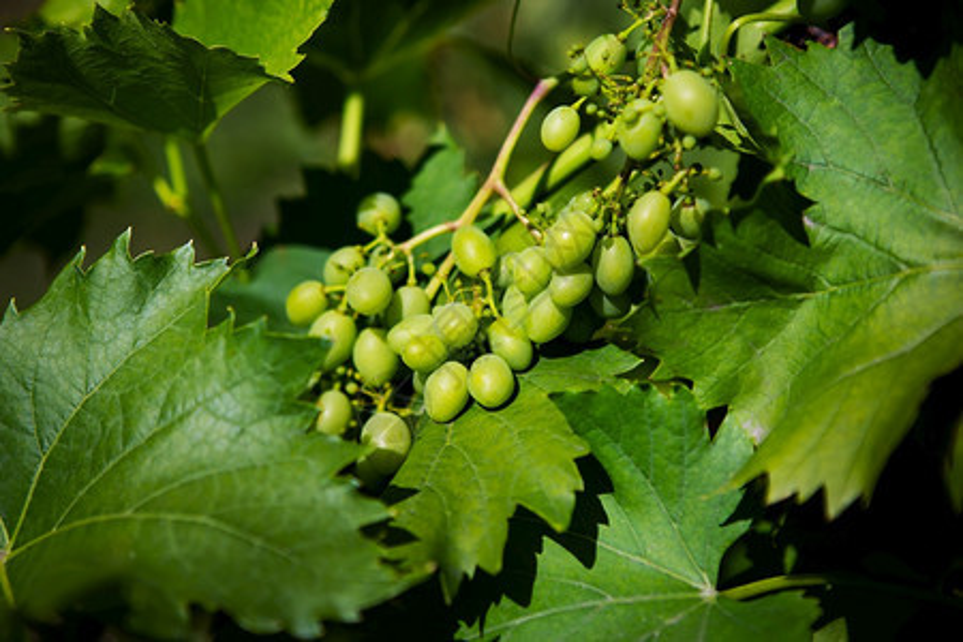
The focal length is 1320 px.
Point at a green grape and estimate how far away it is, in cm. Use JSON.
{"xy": [384, 446], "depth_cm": 29.9}
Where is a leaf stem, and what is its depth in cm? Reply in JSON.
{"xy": [217, 200], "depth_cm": 40.7}
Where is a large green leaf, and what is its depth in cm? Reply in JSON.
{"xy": [495, 469], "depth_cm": 28.7}
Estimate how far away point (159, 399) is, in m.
0.290
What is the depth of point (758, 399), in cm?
28.5
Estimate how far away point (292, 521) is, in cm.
26.8
